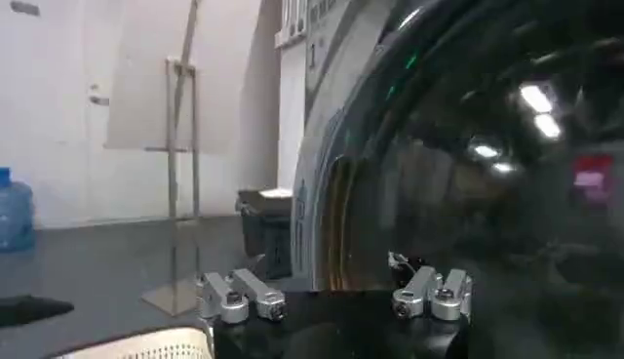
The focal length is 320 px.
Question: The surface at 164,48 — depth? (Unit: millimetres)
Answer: 1045 millimetres

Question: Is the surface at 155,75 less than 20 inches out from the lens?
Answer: Nope

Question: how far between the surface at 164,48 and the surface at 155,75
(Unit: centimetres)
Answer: 9.4 centimetres

